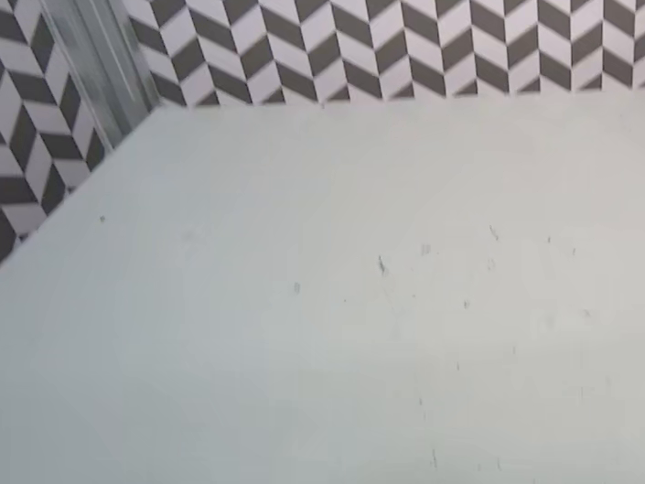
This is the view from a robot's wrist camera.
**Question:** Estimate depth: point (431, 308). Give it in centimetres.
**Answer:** 31.1 cm

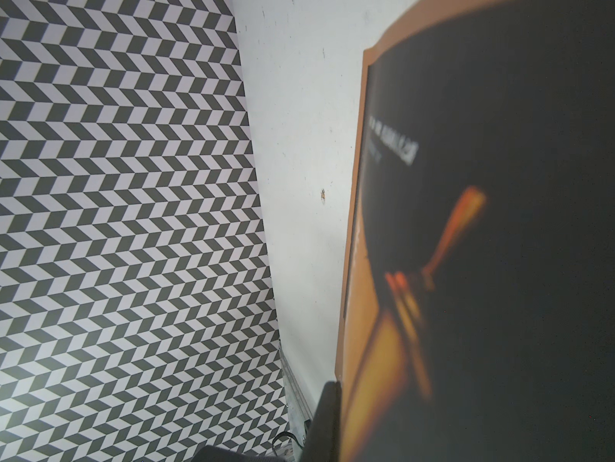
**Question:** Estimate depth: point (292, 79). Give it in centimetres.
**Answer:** 26.1 cm

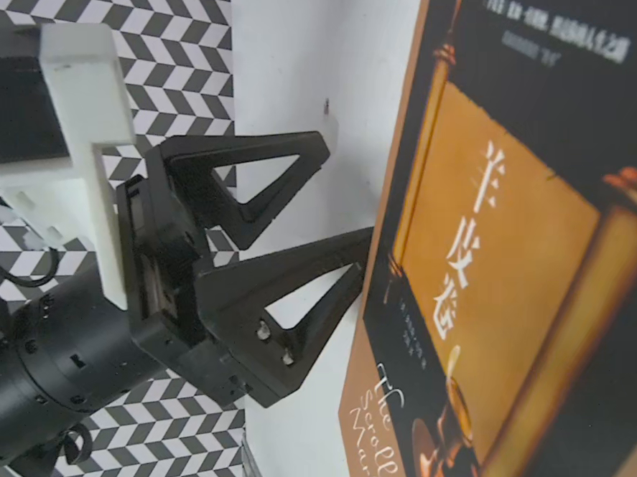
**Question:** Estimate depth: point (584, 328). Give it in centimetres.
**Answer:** 7.8 cm

